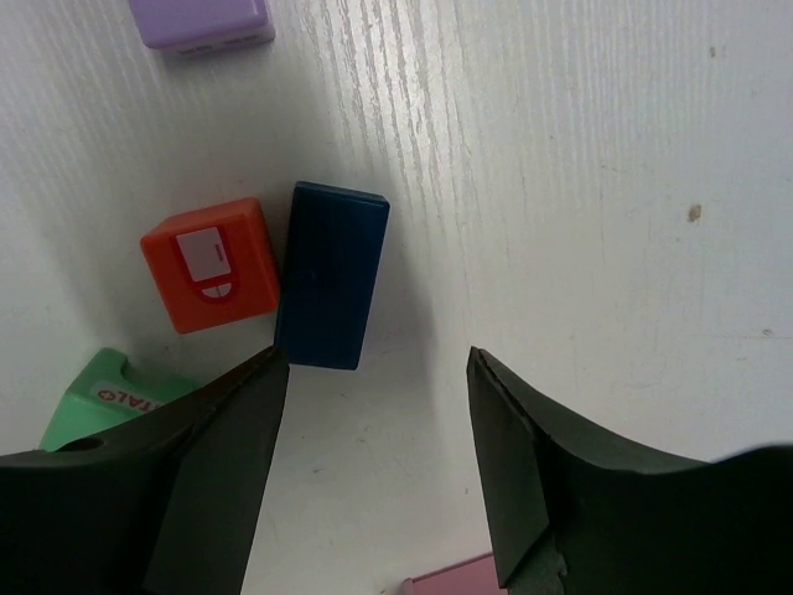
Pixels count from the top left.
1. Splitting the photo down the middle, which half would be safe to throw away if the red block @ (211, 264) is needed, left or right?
right
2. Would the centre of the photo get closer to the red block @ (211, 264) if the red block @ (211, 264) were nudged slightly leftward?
no
